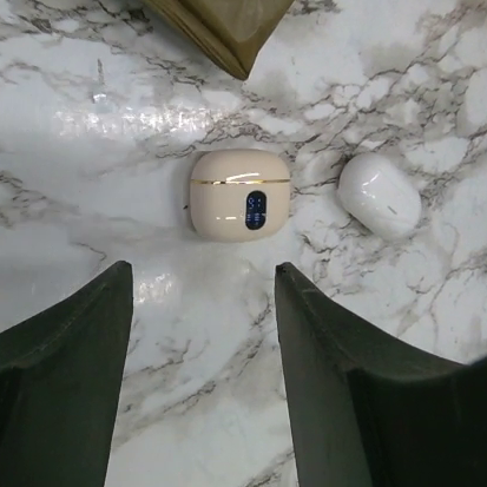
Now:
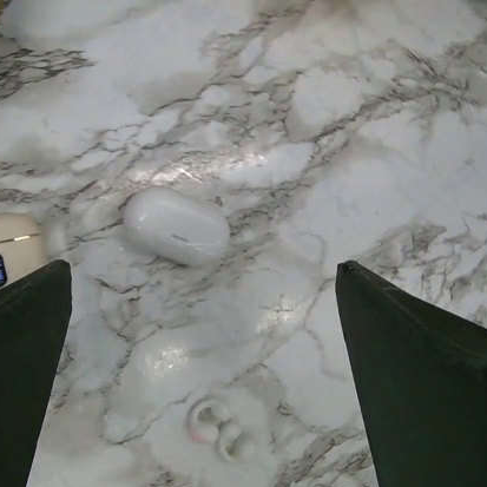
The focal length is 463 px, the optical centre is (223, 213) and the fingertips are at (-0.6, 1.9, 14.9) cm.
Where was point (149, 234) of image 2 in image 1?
[371, 200]
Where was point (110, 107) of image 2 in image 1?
[343, 62]
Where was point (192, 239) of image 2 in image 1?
[399, 213]
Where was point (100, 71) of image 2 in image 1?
[343, 21]
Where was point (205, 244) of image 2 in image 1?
[406, 220]
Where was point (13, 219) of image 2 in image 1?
[272, 159]
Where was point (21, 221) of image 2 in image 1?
[278, 162]
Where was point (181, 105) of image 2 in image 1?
[392, 76]
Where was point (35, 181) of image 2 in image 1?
[275, 121]
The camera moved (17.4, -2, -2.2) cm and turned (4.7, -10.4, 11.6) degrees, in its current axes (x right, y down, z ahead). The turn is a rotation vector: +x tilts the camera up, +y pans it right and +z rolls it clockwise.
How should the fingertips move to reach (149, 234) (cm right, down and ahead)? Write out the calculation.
In image 1: (371, 200)
Lens distortion: small
Without the rotation = (371, 200) rotated by (-4.7, 10.4, -11.6) degrees = (467, 198)
Parallax in x = 467 - 149 = 318 px
Pixels from centre = 467 - 223 = 244 px
Depth = (focal length * move right - pixels from centre * move ahead) / parallax = (463 * 17.4 - 244 * (-2.2)) / 318 = (8056.2 - (-536.8)) / 318 = 8593 / 318 = 27.0 cm
Right of the camera = (x - centre x) * depth / focal length = (149 - 223) * 27.0 / 463 = -4.3 cm
Down from the camera = (y - centre y) * depth / focal length = (234 - 213) * 27.0 / 463 = 1.2 cm
Offset = (right, down, depth) - fingertips = (-4.3, 1.2, 27.0) - (-0.6, 1.9, 14.9) = (-3.7, -0.7, 12.1) cm
If I closed now, would that point be between the fingertips? no
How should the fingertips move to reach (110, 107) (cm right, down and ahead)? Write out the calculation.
In image 1: (343, 62)
Lens distortion: small
Without the rotation = (343, 62) rotated by (-4.7, 10.4, -11.6) degrees = (402, 65)
Parallax in x = 402 - 110 = 292 px
Pixels from centre = 402 - 223 = 179 px
Depth = (focal length * move right - pixels from centre * move ahead) / parallax = (463 * 17.4 - 179 * (-2.2)) / 292 = (8056.2 - (-393.8)) / 292 = 8450 / 292 = 28.9 cm
Right of the camera = (x - centre x) * depth / focal length = (110 - 223) * 28.9 / 463 = -7.1 cm
Down from the camera = (y - centre y) * depth / focal length = (107 - 213) * 28.9 / 463 = -6.6 cm
Offset = (right, down, depth) - fingertips = (-7.1, -6.6, 28.9) - (-0.6, 1.9, 14.9) = (-6.5, -8.5, 14.0) cm
If I closed now, would that point be between the fingertips? no
